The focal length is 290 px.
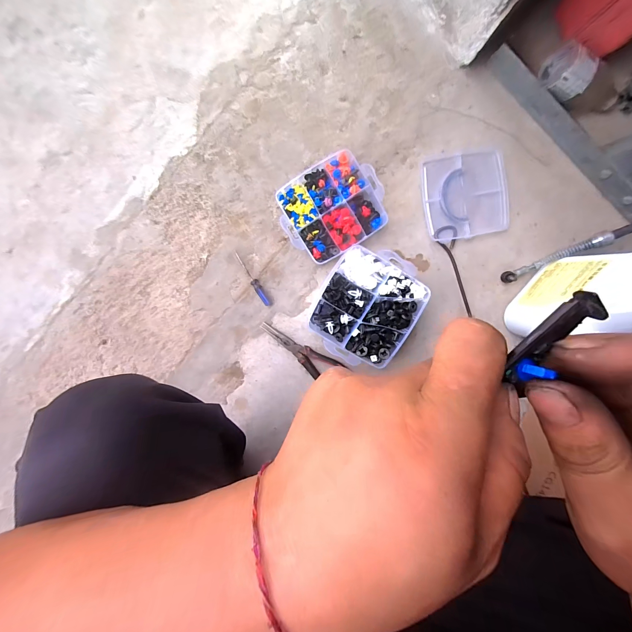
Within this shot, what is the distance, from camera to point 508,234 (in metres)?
0.557

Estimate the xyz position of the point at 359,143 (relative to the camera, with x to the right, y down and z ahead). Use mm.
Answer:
(80, -314, 529)

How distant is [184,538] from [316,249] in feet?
1.508

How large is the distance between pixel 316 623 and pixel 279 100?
0.640 m

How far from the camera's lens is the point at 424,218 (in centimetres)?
54.4

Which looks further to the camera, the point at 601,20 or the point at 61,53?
the point at 61,53

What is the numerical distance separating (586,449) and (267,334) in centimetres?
50.5

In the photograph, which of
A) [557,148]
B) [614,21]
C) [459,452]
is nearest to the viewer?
[459,452]

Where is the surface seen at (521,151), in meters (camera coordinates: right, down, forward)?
(0.385, -0.308, 0.544)

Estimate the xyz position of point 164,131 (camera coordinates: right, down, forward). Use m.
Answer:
(-0.275, -0.334, 0.525)

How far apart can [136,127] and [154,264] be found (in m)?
0.248

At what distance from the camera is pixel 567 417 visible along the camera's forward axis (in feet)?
0.358

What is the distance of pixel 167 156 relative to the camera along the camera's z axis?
527 millimetres

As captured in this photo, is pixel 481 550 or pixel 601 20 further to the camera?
pixel 601 20

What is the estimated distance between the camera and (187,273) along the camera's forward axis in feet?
1.777

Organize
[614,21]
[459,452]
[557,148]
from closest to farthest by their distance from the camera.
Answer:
1. [459,452]
2. [614,21]
3. [557,148]

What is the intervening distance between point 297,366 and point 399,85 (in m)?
0.546

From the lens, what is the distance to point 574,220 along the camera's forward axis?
57.5cm

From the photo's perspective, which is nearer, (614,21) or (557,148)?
(614,21)

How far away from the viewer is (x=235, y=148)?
519 millimetres

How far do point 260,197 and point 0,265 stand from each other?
1.697ft

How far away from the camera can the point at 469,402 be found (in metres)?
0.091

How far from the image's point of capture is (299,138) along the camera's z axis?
0.522 meters
